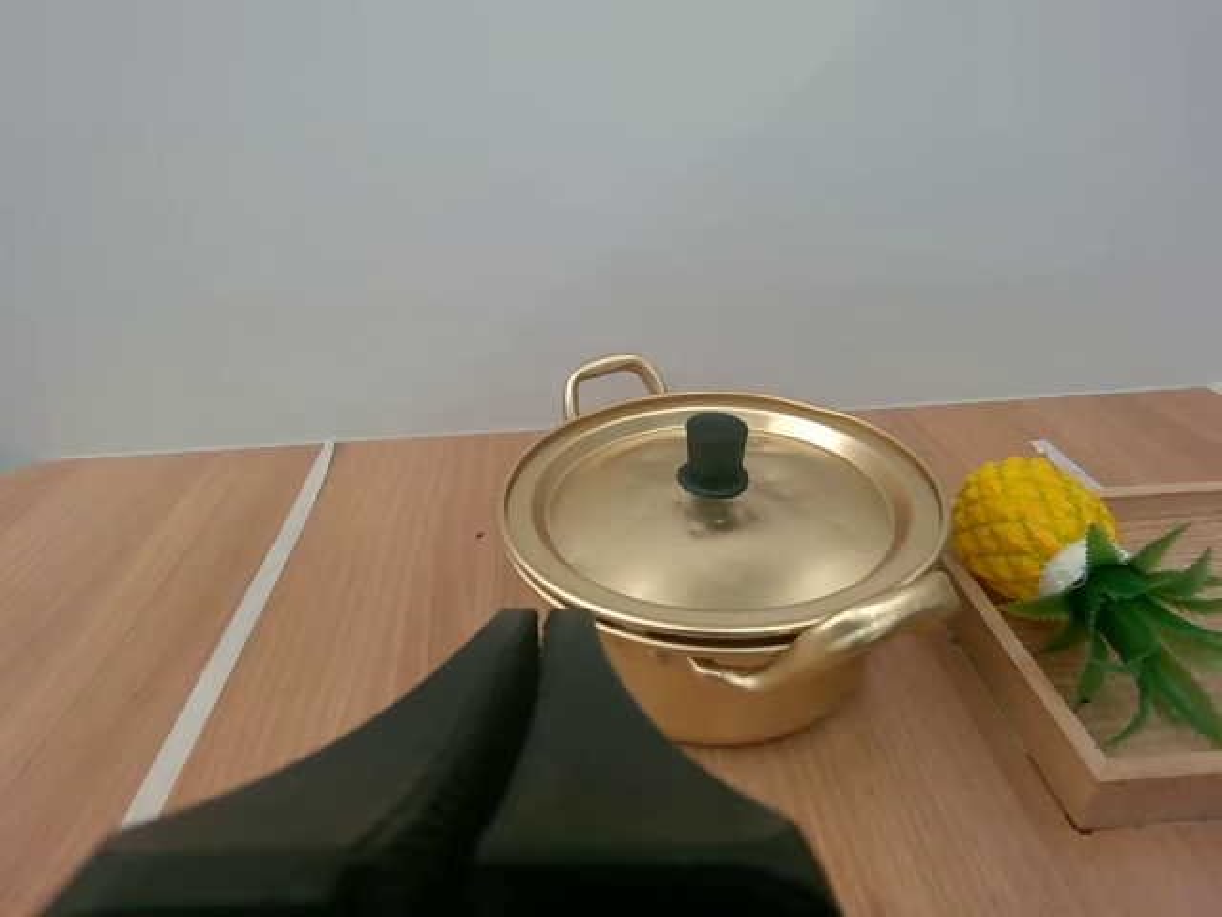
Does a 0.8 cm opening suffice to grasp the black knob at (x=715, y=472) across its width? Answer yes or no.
no
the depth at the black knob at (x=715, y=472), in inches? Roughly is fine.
11 in
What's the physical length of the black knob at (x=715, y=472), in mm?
31 mm
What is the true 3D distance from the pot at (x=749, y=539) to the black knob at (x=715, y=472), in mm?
31 mm
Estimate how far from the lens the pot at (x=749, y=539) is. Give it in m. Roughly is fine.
0.26 m
